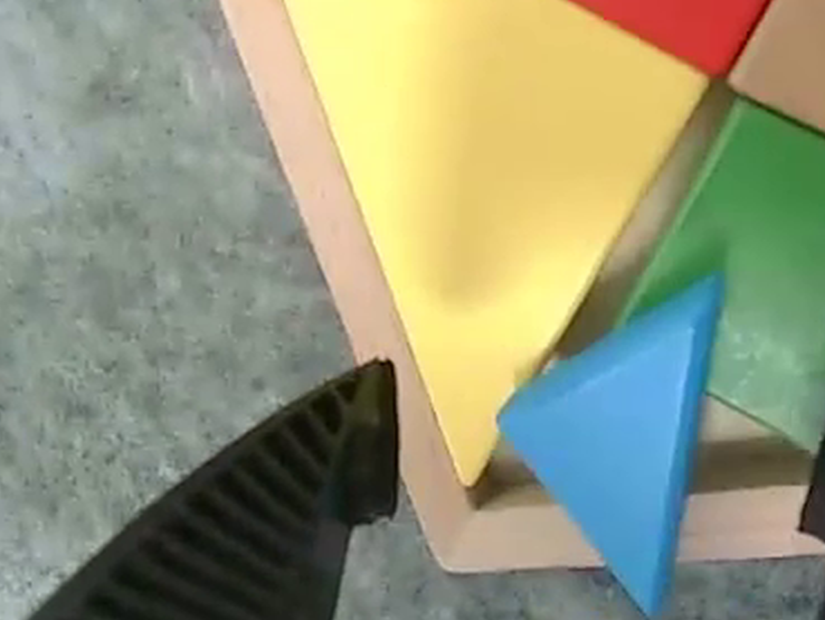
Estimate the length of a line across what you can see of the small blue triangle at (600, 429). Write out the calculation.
True size ≈ 2.7 cm
Edge pixels: (502, 412), (696, 446)
Size in the image = √((696 - 502)² + (446 - 412)²) = 197 px
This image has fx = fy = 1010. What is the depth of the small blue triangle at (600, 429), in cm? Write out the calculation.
Depth = focal length · true size / size in the image = 1010 · 2.7 / 197 = 13.8 cm
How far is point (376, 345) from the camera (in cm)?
15.4
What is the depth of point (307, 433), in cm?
11.2
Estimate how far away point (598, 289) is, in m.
0.14
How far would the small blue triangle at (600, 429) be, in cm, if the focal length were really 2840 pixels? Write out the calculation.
Depth = focal length · true size / size in the image = 2840 · 2.7 / 197 = 38.9 cm
